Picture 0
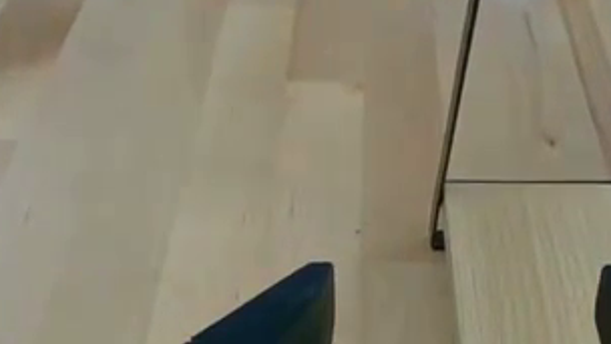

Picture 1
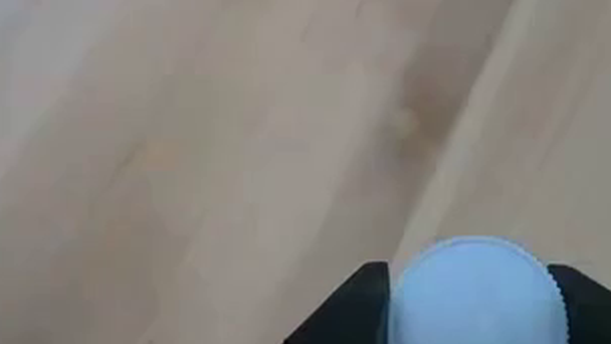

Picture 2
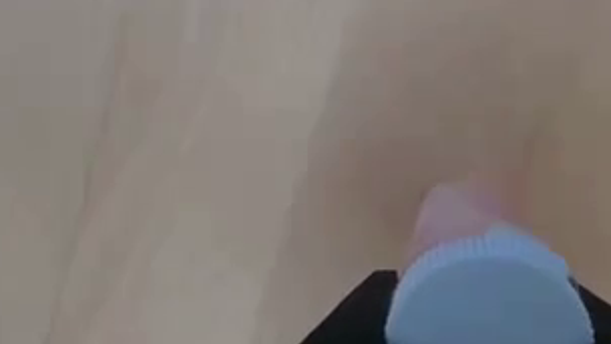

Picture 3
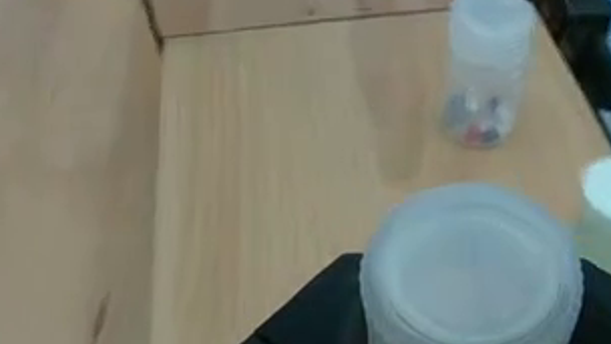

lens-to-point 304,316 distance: 84 mm
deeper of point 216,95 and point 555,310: point 216,95
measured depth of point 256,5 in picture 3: 442 mm
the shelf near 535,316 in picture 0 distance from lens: 250 mm
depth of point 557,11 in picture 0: 452 mm
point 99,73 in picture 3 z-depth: 405 mm
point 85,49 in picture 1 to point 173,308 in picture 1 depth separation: 48 mm
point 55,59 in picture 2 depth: 159 mm
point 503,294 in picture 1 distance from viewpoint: 92 mm
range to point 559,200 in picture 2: 145 mm
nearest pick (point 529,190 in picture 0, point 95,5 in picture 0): point 529,190 in picture 0
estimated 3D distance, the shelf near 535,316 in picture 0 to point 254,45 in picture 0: 262 mm
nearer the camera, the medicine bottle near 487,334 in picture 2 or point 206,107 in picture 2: the medicine bottle near 487,334 in picture 2
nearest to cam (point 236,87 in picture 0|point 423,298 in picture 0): point 423,298 in picture 0
